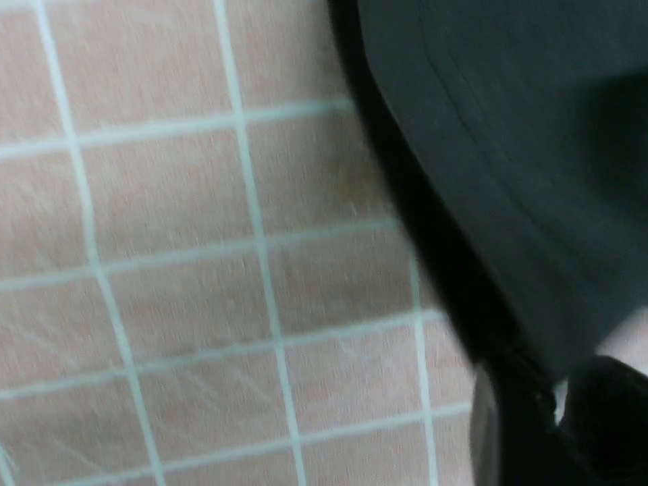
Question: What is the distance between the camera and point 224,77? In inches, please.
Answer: 7.0

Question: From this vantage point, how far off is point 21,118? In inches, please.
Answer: 6.8

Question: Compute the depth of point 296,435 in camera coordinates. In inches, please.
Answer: 8.3

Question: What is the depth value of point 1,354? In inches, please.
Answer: 7.4

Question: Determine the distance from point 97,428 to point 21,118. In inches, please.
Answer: 4.0

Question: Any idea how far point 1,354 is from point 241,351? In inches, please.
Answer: 2.9

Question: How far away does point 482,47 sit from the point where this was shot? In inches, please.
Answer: 6.9

